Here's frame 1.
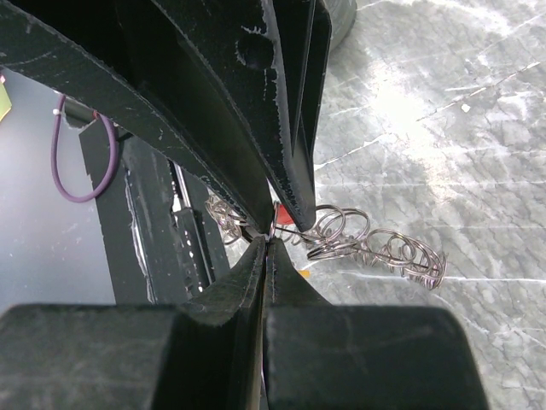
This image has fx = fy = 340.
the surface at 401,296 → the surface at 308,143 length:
0.20 m.
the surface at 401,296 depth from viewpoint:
0.27 m.
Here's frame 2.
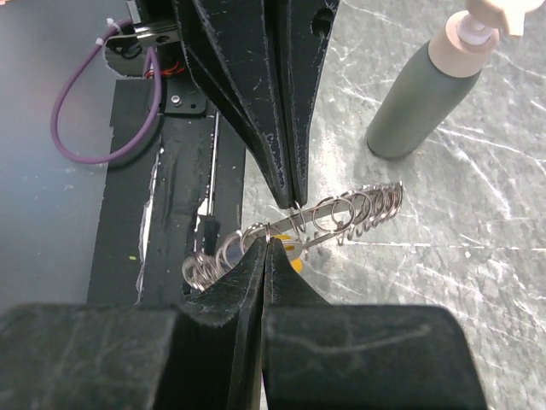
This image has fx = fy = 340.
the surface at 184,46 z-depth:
0.14 m.
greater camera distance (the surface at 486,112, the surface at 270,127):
The surface at 486,112.
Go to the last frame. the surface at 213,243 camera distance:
0.37 m.
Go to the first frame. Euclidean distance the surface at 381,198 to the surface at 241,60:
0.24 m.
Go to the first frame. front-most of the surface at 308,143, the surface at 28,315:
The surface at 28,315.
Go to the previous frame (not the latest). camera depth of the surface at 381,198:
0.29 m.
